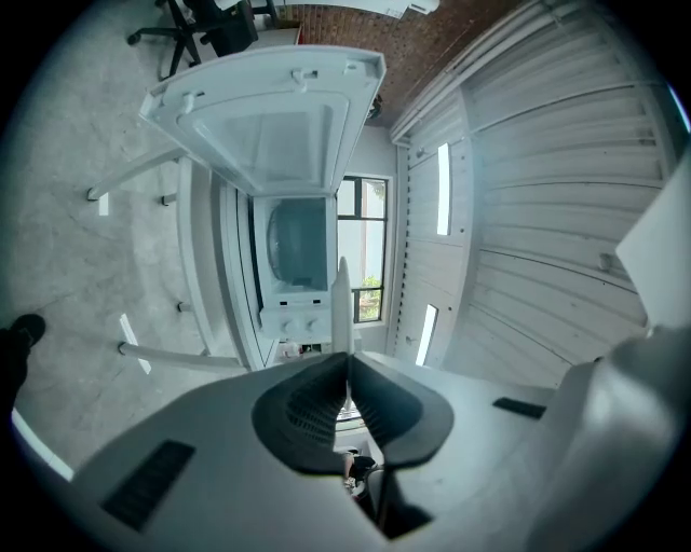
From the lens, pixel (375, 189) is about 3.23 metres away.
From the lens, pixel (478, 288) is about 1.63 metres away.
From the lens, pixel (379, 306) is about 3.89 metres away.
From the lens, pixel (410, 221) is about 3.10 metres away.
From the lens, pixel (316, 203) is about 0.41 metres away.
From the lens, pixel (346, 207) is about 3.23 metres away.
